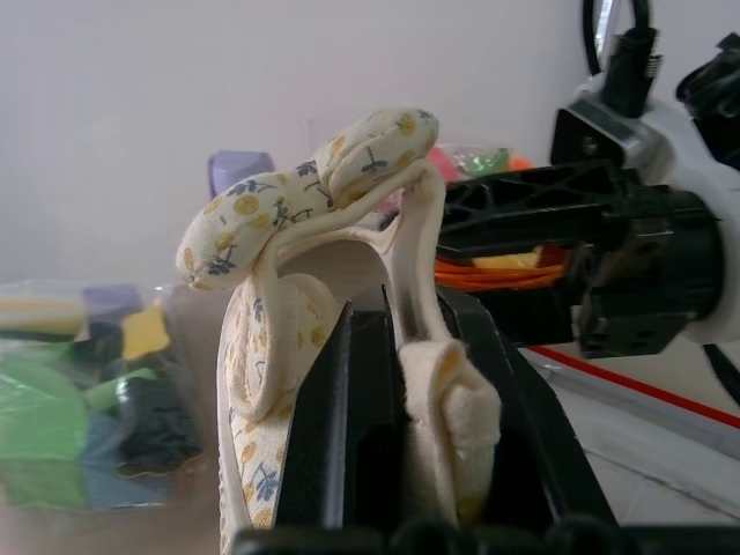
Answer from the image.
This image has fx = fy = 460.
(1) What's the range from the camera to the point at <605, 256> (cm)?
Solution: 13.6 cm.
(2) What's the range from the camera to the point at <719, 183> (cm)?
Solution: 13.2 cm.
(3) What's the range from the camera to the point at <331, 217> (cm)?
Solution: 9.4 cm.
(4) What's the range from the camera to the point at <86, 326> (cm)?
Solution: 23.3 cm.
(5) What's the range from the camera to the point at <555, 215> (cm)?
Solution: 12.7 cm.
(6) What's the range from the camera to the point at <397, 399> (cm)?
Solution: 6.1 cm.
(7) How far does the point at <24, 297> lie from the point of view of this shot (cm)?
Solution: 22.6 cm.
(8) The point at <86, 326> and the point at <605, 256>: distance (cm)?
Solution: 24.0 cm.
